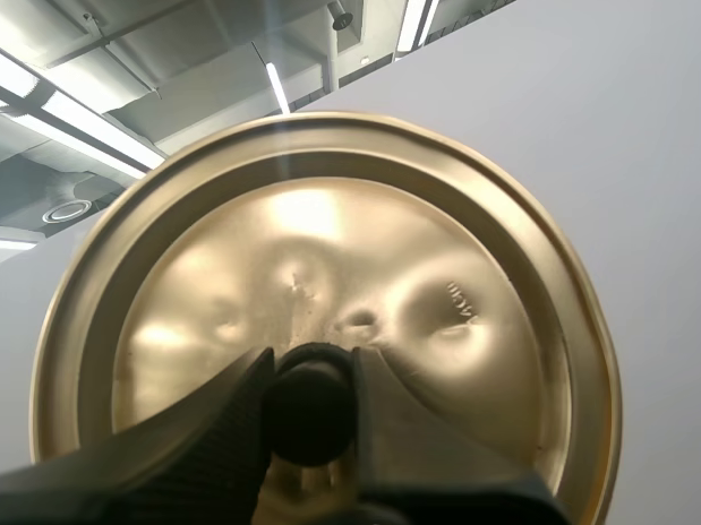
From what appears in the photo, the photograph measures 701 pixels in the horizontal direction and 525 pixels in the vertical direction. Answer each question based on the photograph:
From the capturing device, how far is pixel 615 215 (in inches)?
12.65

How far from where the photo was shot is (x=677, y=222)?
316 millimetres

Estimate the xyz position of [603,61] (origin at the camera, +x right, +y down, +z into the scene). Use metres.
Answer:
(0.196, -0.156, 0.334)

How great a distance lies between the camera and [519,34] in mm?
341

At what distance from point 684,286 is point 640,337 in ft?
0.159

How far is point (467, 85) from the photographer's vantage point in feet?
1.113

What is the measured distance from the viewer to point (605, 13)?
1.108ft

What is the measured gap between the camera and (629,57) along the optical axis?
13.07 inches

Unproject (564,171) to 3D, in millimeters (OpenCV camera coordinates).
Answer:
(162, -69, 329)

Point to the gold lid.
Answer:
(445, 274)

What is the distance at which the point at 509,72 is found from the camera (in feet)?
1.109

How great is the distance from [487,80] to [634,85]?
11.2cm

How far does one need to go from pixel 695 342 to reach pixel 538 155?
6.81 inches

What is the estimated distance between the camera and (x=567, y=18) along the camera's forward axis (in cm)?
34.0

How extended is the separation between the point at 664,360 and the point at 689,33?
0.250m
